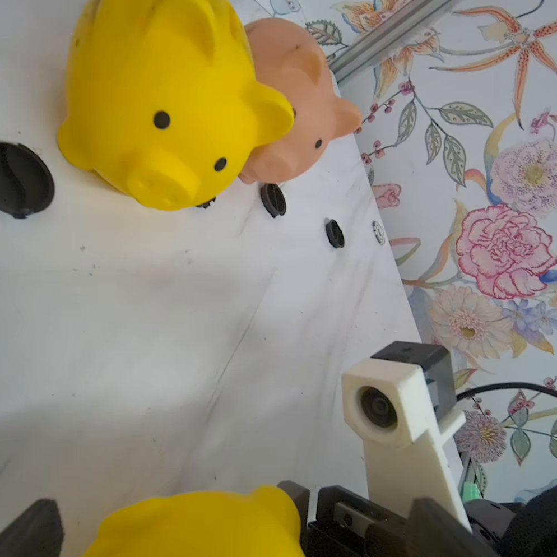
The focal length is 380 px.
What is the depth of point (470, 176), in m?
0.655
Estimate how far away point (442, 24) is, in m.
0.657
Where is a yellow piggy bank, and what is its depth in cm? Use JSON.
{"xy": [171, 112], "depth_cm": 16.6}
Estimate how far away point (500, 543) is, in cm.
20.4
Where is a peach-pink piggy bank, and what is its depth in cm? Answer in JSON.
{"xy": [287, 54], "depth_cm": 25.5}
